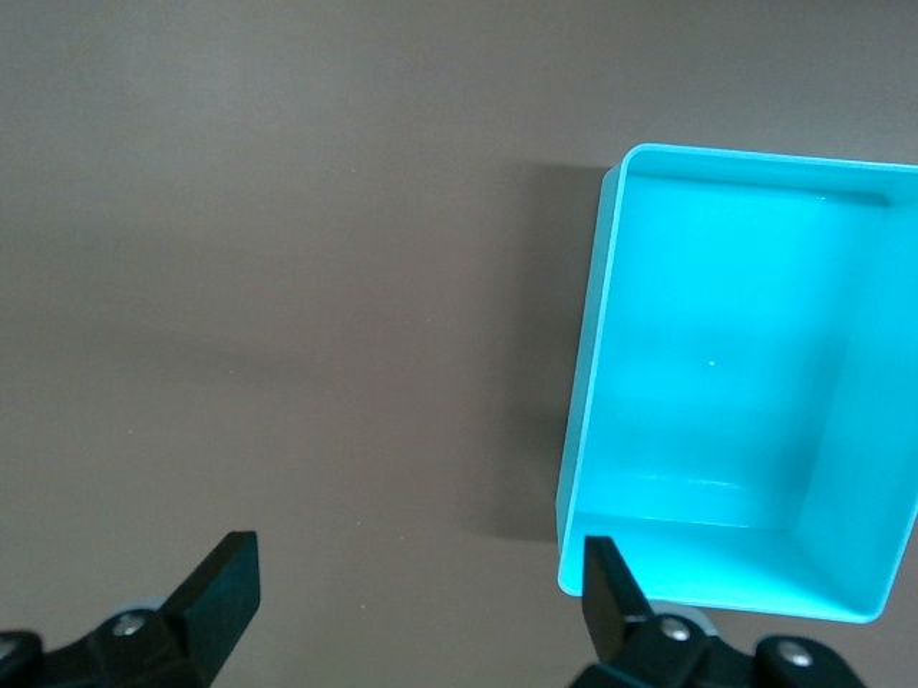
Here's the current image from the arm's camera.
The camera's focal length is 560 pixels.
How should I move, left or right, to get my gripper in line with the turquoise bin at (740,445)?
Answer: right
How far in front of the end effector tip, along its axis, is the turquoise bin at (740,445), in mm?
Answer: about 307 mm
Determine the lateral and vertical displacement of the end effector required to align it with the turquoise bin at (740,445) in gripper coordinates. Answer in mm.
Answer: 255 mm right, 62 mm down
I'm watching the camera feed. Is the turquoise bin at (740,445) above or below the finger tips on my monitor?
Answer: above
